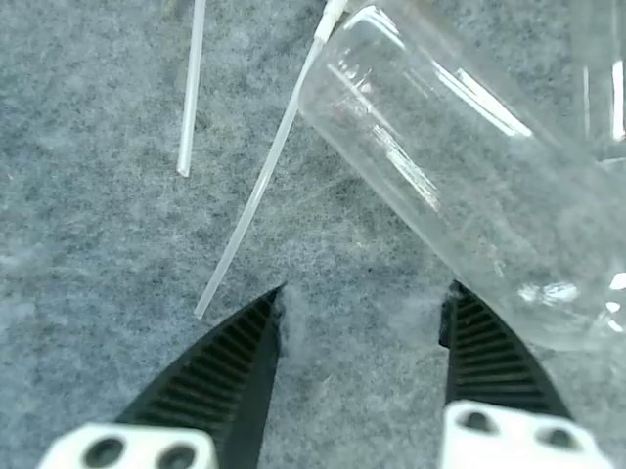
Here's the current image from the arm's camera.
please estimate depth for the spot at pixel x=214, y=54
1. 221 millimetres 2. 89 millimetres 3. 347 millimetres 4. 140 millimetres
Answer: 4
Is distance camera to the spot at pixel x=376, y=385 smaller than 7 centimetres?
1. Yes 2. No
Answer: 2
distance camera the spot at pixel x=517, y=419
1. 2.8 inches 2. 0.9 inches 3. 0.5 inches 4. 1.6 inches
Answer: 1
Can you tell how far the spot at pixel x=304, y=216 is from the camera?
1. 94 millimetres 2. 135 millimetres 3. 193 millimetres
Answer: 2
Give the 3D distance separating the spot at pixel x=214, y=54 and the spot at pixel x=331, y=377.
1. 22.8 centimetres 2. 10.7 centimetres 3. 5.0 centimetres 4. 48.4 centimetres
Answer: 2
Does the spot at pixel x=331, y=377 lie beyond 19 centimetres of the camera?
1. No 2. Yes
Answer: 1
